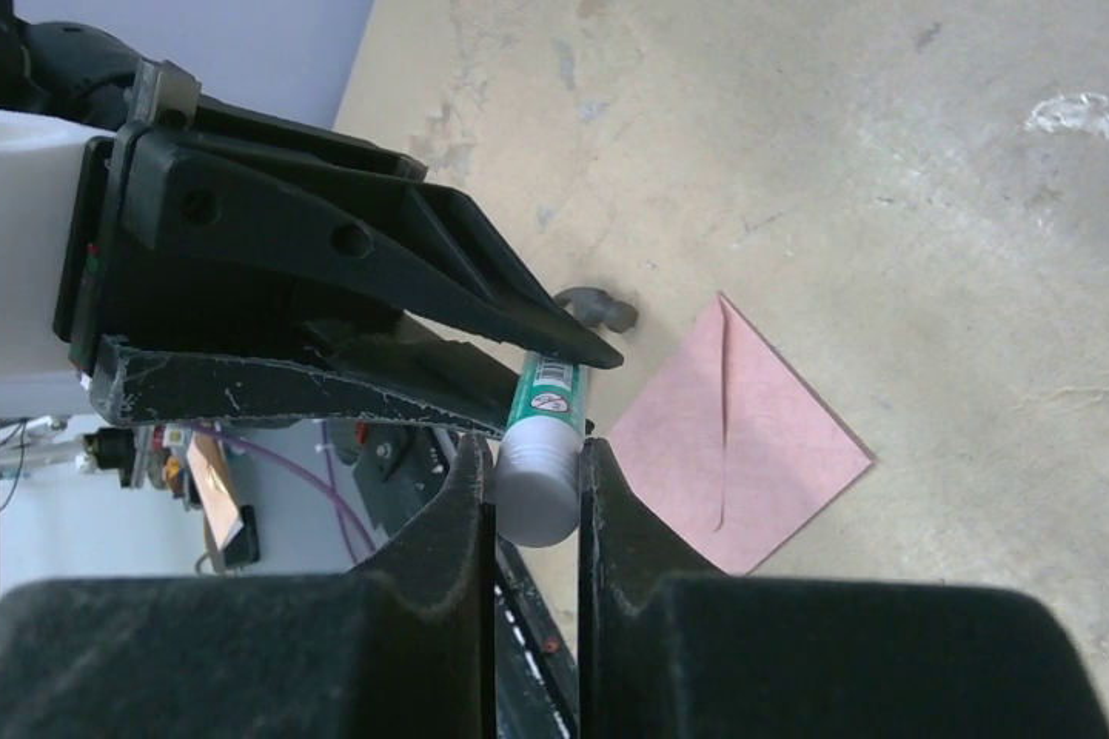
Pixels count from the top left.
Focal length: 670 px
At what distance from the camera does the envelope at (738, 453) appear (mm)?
328 millimeters.

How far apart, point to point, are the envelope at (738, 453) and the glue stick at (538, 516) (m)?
0.214 meters.

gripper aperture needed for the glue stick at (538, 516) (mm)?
17 millimeters.

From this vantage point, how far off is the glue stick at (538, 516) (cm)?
13.6 centimeters.

